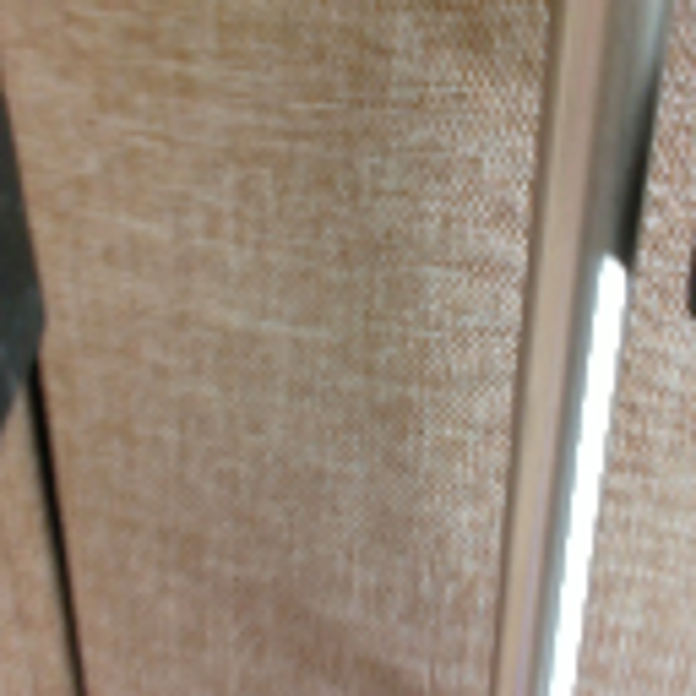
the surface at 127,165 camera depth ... 122 mm.
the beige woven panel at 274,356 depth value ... 126 mm.
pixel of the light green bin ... Not in view.
